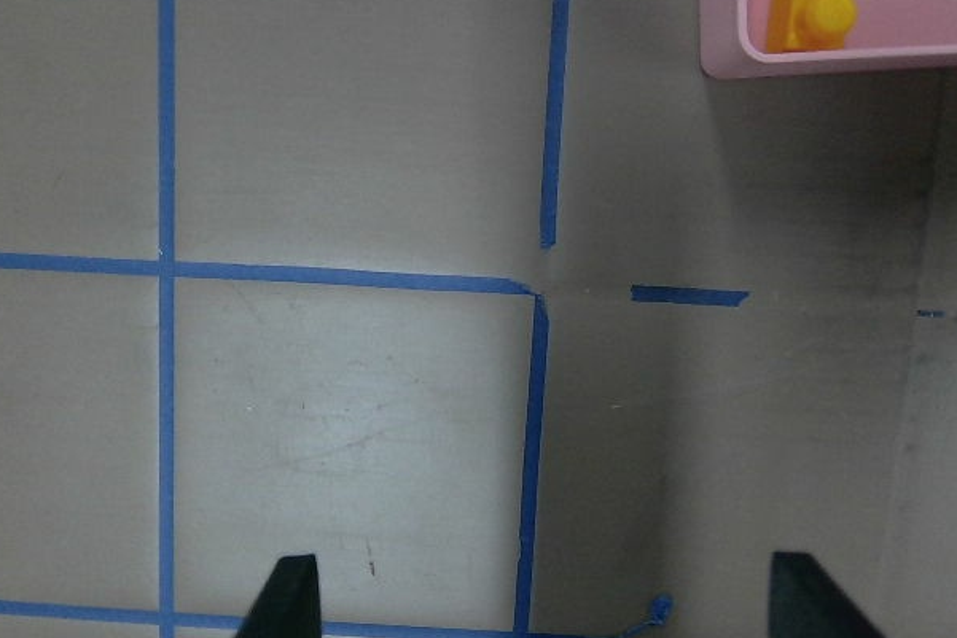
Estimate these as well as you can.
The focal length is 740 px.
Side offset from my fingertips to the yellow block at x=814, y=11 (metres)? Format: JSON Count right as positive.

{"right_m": 0.157}

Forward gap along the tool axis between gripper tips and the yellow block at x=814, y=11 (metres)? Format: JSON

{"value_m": 0.254}

